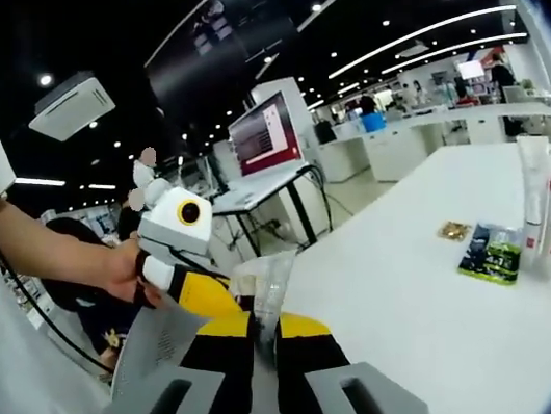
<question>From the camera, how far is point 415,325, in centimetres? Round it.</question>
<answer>approximately 22 cm</answer>
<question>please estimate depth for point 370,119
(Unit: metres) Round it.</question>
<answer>approximately 2.72 m</answer>
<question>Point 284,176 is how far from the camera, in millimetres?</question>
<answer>approximately 595 mm</answer>
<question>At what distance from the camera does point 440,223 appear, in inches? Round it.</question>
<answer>approximately 15 in</answer>
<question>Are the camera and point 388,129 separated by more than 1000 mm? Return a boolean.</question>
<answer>true</answer>
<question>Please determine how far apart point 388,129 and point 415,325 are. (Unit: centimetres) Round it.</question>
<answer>approximately 291 cm</answer>
